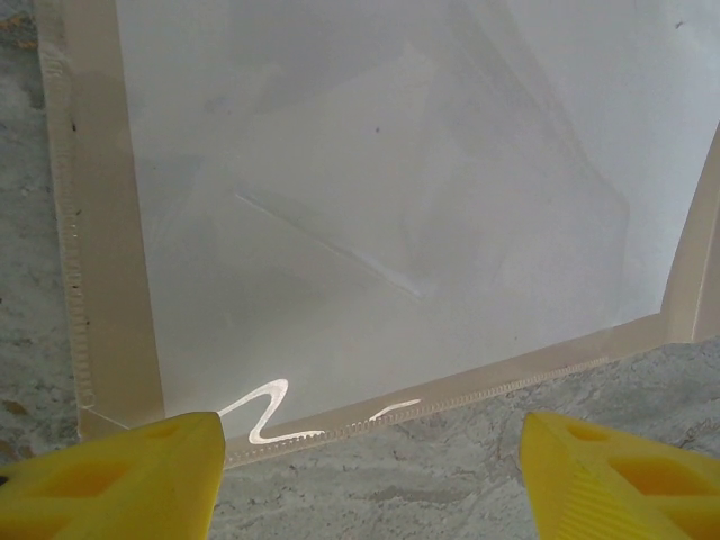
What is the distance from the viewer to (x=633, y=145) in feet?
0.57

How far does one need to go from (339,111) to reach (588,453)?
0.302 feet

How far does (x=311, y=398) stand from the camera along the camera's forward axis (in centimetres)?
12.6

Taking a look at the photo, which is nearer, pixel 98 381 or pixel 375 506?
pixel 98 381

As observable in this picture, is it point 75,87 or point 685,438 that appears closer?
point 75,87

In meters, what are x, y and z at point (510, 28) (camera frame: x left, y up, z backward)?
(-0.044, 0.073, -0.133)

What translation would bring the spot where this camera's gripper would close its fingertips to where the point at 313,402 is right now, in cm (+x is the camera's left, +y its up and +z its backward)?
(1.6, -0.3, -3.4)

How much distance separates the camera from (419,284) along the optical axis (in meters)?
0.14

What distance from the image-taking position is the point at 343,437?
0.13m

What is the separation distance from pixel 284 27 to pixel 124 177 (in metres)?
0.05

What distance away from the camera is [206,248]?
0.10 meters

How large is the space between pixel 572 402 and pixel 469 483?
0.06 metres

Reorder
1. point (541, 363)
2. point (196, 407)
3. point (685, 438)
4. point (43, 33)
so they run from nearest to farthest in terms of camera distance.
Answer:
point (43, 33) < point (196, 407) < point (541, 363) < point (685, 438)

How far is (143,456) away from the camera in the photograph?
70 millimetres

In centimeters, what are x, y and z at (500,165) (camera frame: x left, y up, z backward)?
(-4.3, 3.4, -14.2)

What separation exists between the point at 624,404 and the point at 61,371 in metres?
0.23

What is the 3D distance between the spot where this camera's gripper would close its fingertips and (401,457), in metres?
0.06

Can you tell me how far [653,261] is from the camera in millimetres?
198

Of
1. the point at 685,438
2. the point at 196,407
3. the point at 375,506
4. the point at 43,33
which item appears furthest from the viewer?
the point at 685,438

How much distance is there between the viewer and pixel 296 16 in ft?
0.34

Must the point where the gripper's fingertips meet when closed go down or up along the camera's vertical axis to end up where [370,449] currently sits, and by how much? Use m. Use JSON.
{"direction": "down", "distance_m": 0.022}

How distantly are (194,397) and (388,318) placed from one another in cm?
5.8

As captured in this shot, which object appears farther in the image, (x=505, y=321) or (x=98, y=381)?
(x=505, y=321)

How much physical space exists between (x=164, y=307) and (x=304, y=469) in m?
0.06

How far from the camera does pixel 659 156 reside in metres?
0.18

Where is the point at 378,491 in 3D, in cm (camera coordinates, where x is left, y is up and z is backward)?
(-0.4, -7.3, -14.6)

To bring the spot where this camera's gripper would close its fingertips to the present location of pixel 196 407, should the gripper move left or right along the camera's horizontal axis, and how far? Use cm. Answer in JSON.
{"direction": "left", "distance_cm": 4.4}
